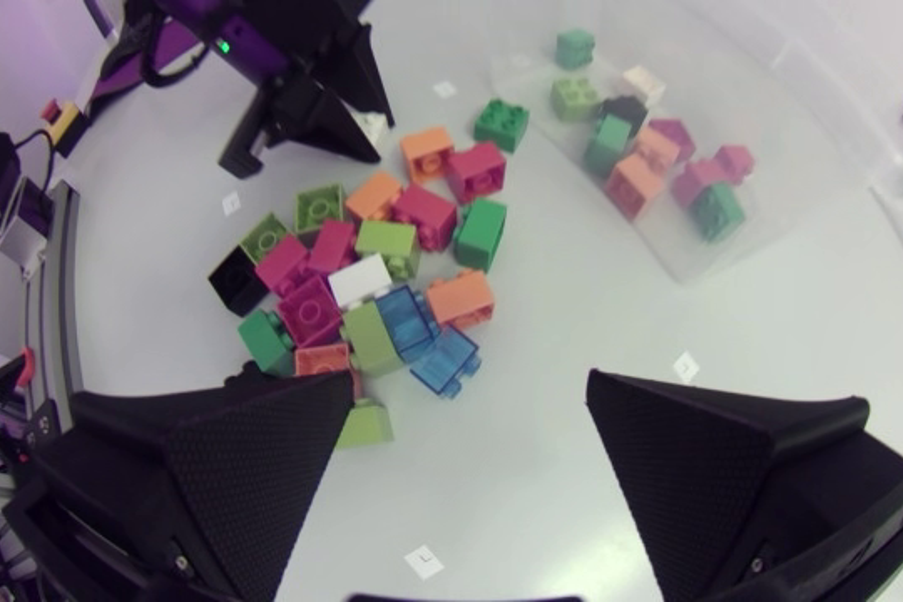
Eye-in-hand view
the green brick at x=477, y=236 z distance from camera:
20.6 cm
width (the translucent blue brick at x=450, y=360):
3.0 cm
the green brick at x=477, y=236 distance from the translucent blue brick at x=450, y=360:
6.8 cm
